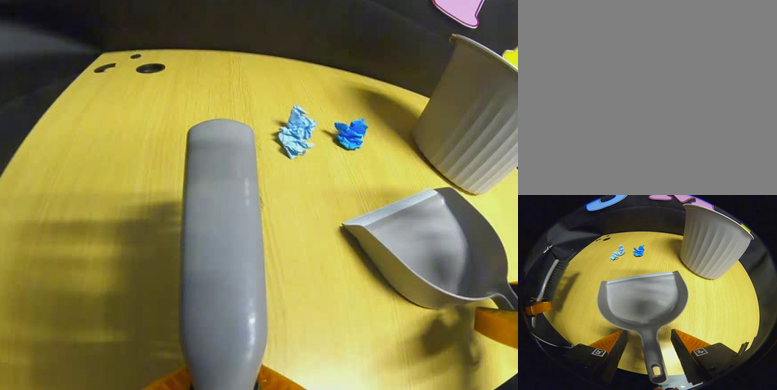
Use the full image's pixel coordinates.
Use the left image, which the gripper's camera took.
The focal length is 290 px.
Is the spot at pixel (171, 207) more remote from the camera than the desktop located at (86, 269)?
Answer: yes
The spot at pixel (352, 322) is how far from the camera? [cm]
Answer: 21.6 centimeters
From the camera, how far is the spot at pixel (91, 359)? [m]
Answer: 0.151 meters
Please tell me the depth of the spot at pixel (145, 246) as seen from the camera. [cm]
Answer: 22.5 centimeters
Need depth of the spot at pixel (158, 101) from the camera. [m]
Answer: 0.377 meters
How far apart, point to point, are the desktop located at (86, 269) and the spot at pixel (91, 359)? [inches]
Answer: 3.4 inches
